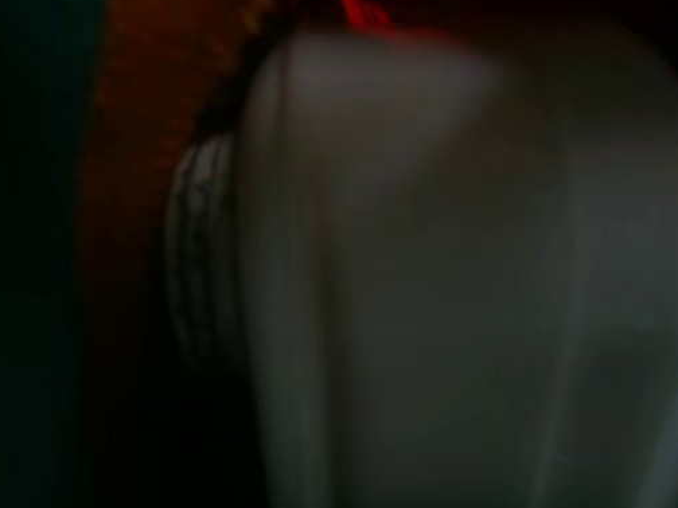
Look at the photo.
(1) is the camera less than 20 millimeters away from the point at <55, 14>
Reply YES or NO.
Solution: NO
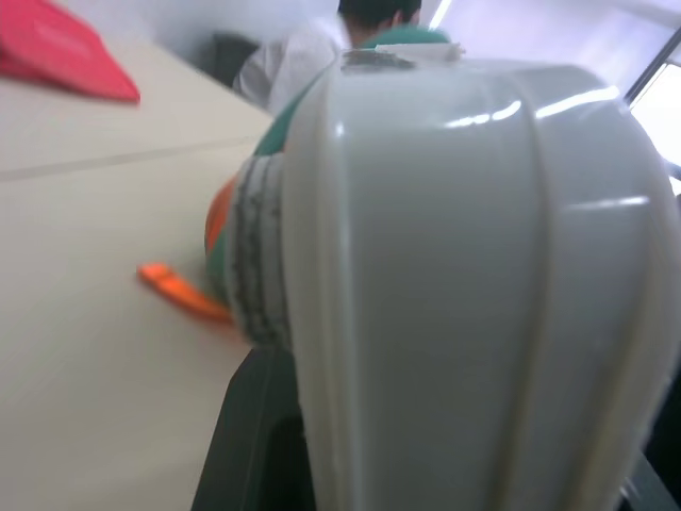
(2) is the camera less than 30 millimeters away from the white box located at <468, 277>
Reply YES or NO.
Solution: NO
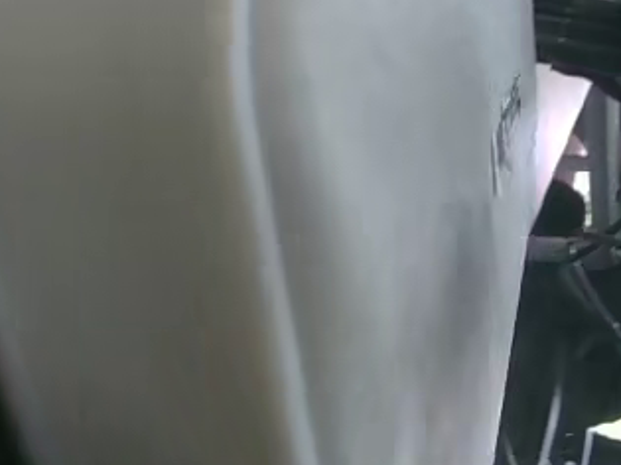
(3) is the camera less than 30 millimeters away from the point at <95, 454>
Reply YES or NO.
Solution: NO
